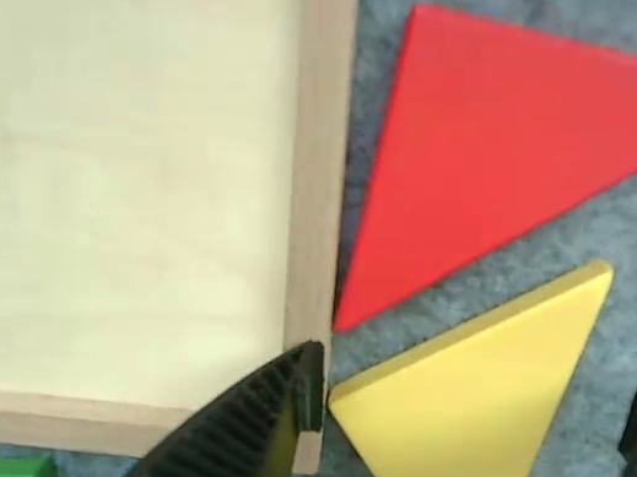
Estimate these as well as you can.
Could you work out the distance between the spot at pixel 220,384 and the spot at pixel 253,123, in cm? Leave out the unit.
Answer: 6.2
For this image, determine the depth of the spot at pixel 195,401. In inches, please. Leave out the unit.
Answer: 5.3
